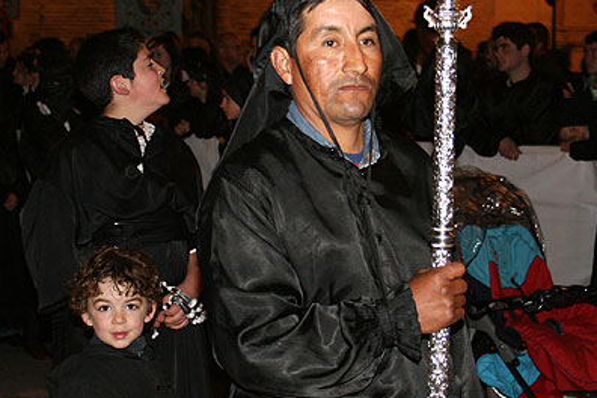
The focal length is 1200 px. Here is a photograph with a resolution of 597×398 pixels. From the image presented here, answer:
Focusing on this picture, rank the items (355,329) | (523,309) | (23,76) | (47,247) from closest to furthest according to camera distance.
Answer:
(355,329) → (47,247) → (523,309) → (23,76)

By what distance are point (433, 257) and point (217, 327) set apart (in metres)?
0.58

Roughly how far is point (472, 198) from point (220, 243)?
4.49 meters

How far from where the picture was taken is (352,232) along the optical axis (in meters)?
3.13

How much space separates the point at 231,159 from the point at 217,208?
6.4 inches

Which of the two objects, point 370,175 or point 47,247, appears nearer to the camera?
point 370,175

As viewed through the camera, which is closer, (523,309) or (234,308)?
(234,308)

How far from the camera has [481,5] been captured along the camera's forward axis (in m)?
25.9

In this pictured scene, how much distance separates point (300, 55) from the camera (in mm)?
3234

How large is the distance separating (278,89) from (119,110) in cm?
193

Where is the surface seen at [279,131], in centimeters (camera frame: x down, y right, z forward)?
(-18, -5, 327)

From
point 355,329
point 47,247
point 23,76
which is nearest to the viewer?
point 355,329

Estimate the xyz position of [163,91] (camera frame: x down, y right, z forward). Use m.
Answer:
(-0.47, -0.59, 5.30)

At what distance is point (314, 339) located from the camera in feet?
9.70

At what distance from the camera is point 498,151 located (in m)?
9.37

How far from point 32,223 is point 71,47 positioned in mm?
12116

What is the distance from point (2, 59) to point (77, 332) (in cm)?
837

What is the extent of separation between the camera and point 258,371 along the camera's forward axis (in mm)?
2992

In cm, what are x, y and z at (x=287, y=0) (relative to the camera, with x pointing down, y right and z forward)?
(-54, -3, 326)

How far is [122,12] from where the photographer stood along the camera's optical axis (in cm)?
1542

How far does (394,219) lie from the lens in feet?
10.7

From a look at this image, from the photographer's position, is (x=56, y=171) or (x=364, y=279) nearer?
(x=364, y=279)

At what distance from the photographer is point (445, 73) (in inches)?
119
